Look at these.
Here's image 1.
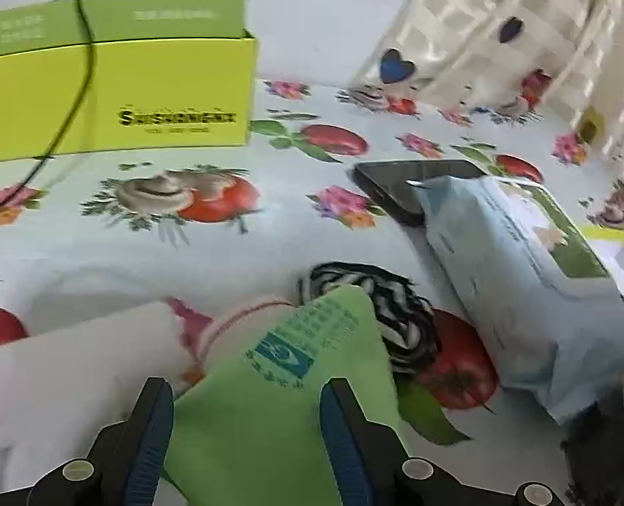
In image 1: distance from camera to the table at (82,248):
21.8 centimetres
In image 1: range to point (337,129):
42.3 centimetres
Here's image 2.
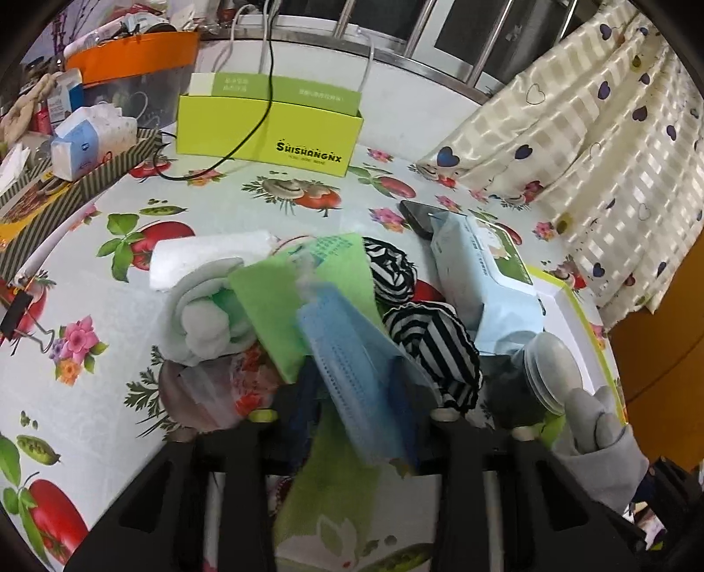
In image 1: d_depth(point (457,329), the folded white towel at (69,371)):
9.5 centimetres
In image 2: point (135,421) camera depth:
10.8 centimetres
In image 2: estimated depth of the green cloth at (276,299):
13.7 centimetres
